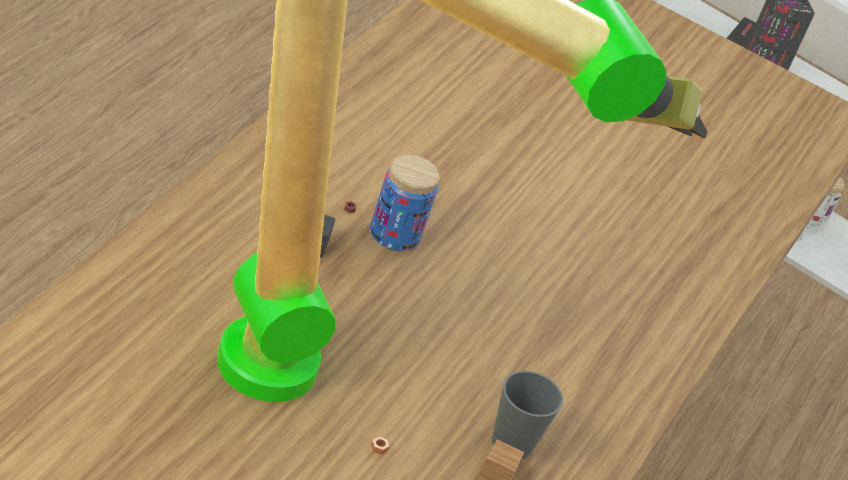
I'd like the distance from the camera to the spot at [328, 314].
234cm
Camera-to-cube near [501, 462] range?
238cm
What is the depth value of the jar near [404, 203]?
262cm
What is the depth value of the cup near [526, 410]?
246cm
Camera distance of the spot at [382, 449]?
238cm
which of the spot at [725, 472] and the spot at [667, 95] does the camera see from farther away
the spot at [725, 472]
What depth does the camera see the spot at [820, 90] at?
329cm
